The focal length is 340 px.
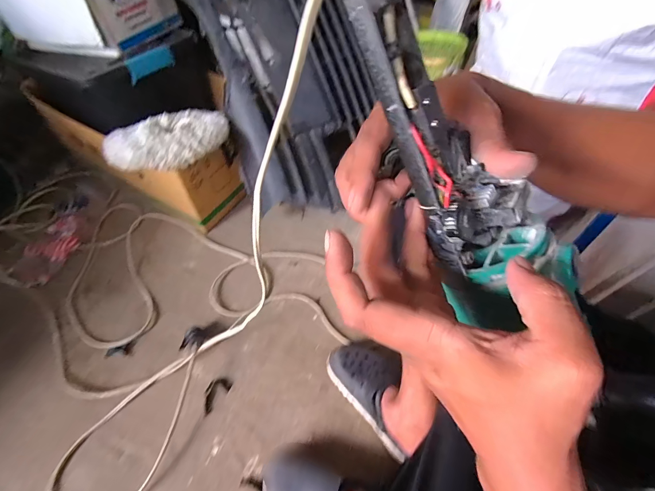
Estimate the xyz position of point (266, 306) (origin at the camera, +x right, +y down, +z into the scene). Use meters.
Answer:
(-0.135, 0.135, 0.743)

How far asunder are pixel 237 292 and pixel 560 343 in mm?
706

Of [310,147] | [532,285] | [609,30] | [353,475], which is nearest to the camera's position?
[532,285]

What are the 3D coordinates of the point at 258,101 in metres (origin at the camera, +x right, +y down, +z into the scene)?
(-0.148, -0.308, 0.720)

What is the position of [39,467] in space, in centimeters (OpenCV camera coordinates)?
(-50.0, 38.6, 58.3)

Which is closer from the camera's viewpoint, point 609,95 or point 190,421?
point 609,95

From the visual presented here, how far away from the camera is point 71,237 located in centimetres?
81.7

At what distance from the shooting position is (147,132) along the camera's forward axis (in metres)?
0.659

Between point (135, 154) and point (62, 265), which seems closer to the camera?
point (135, 154)

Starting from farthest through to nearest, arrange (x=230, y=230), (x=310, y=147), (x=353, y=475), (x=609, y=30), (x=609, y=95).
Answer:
(x=230, y=230) > (x=310, y=147) > (x=353, y=475) > (x=609, y=95) > (x=609, y=30)

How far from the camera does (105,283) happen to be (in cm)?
75.4

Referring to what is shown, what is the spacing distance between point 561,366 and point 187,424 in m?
0.660

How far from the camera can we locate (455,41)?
0.808 meters

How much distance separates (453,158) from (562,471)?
17.2cm

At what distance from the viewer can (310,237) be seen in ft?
2.797

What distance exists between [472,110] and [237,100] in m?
0.616

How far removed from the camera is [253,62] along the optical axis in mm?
710

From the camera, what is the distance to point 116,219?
866mm

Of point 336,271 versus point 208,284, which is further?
point 208,284

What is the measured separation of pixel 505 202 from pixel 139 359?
728 millimetres

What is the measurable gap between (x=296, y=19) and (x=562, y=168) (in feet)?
2.119

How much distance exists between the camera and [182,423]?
0.624 m

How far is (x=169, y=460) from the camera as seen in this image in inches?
23.42
